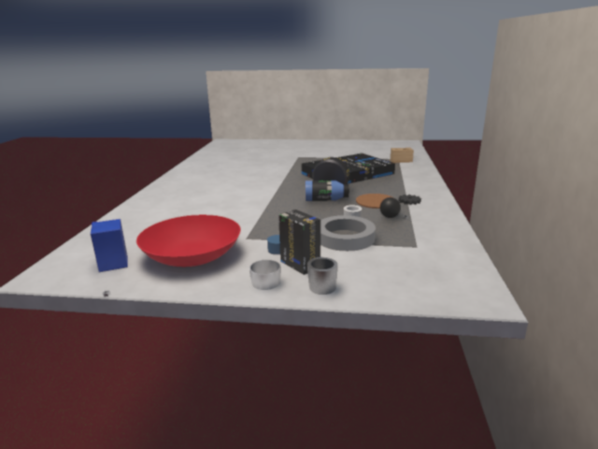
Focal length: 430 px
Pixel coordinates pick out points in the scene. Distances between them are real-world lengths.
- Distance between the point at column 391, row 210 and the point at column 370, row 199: 12 cm
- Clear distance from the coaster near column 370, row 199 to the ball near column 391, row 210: 3 cm
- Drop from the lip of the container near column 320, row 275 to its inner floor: 4 cm
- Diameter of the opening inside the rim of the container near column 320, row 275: 3 cm
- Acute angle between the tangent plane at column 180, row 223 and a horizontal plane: 56°
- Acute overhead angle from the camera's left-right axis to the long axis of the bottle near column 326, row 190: 2°
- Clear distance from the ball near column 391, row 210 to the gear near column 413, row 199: 7 cm
